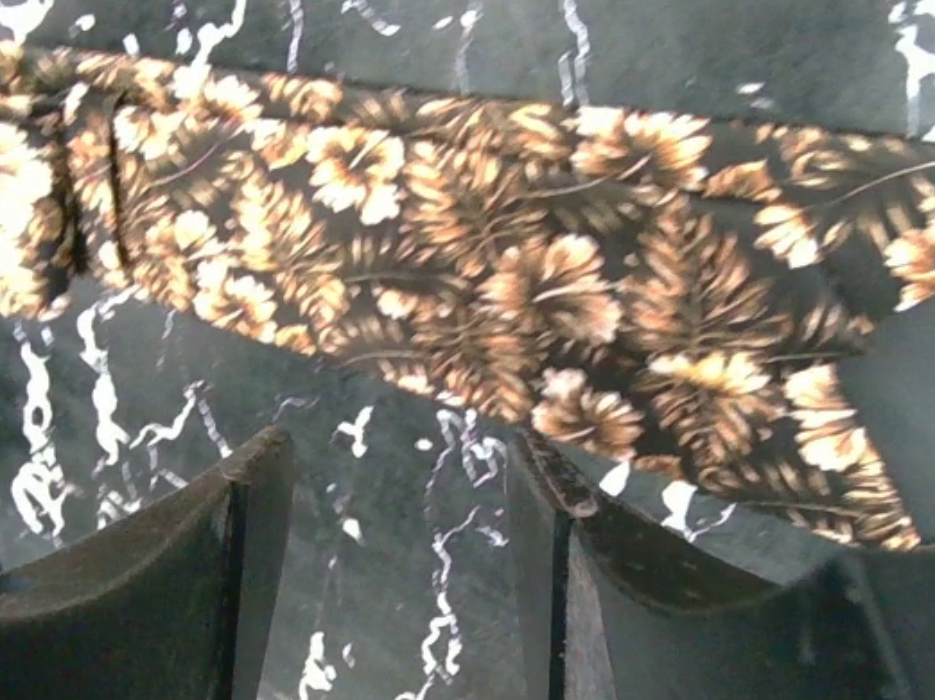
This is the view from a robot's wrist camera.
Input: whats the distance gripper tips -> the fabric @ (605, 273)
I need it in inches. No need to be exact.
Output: Approximately 2 in.
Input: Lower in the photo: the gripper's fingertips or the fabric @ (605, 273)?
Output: The gripper's fingertips.
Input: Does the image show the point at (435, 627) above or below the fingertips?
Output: Below.
